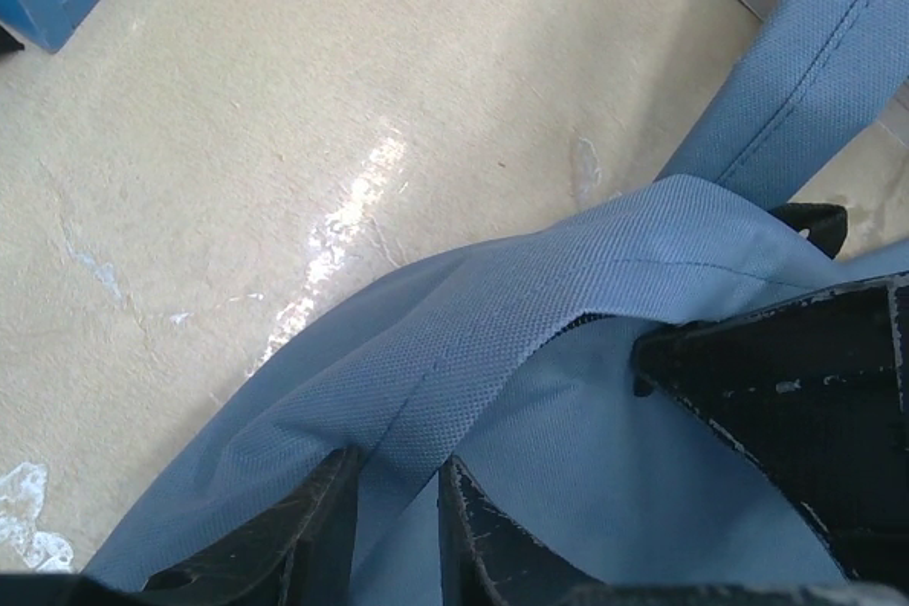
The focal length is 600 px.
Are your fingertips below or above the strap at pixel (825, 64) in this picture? Below.
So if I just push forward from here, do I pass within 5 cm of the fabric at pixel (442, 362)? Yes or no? Yes.
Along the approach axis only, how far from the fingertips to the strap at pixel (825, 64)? 9.4 cm.
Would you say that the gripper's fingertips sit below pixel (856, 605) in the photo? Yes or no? No.
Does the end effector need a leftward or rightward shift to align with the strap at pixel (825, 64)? Right.
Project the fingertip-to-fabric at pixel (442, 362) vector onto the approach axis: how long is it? 0.9 cm.
